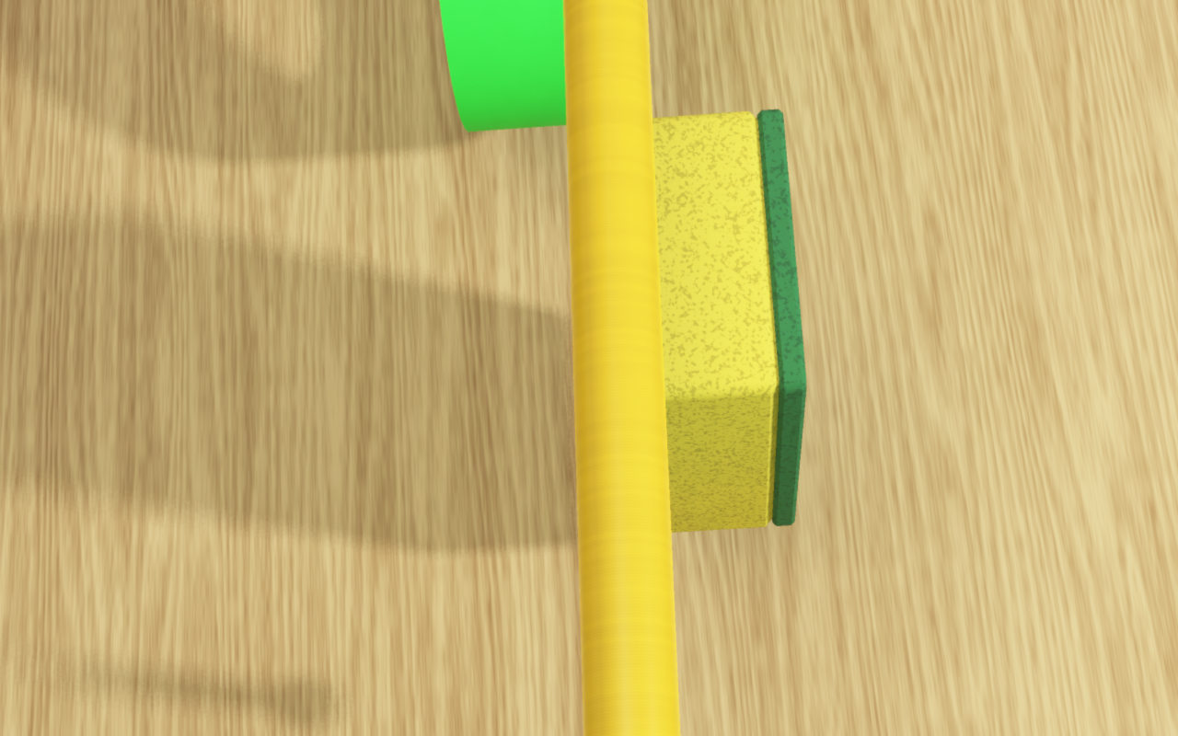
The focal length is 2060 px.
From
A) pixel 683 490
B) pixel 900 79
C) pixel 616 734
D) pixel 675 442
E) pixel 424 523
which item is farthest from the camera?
pixel 900 79

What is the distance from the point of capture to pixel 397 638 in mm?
609

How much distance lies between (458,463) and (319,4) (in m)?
0.17

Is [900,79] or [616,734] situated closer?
[616,734]

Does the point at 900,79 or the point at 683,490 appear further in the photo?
the point at 900,79

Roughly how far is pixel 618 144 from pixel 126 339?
27.8 cm

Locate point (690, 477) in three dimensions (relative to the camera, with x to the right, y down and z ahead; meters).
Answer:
(0.025, 0.027, 0.509)

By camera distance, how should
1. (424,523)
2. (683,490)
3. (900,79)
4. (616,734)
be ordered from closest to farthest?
(616,734) < (683,490) < (424,523) < (900,79)

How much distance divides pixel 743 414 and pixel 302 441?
0.681 ft

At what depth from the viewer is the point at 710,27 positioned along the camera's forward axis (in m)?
0.68

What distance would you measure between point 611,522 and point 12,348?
0.32 meters

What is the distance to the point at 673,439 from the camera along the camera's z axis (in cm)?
48.1

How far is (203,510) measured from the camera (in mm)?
627

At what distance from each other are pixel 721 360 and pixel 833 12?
25.3 centimetres

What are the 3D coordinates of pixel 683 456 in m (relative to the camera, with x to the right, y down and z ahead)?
(0.023, 0.021, 0.493)

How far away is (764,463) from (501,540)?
0.14 metres

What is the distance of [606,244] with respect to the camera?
1.352 ft

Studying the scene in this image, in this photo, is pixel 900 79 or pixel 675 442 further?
pixel 900 79

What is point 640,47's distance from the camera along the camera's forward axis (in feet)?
1.42

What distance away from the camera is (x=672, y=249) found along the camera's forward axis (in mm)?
467

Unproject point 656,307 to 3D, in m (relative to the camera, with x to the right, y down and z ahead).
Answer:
(0.014, -0.012, 0.412)

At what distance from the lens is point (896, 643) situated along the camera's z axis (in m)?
0.60

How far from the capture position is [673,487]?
51.5 centimetres
